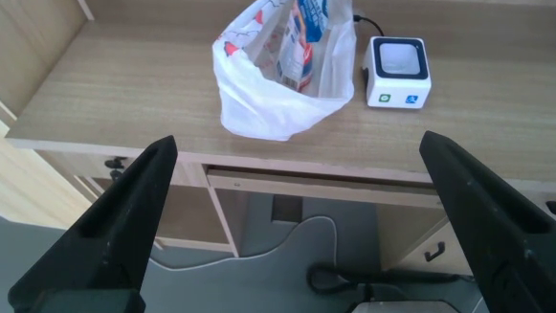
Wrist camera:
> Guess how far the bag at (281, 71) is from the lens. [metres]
0.539 m.
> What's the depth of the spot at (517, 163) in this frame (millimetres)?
484 mm.
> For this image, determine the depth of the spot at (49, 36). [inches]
22.7 in.
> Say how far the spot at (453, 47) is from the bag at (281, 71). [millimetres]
353 mm.
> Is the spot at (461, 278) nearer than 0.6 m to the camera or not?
Nope.
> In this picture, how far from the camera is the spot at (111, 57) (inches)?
23.4 in.
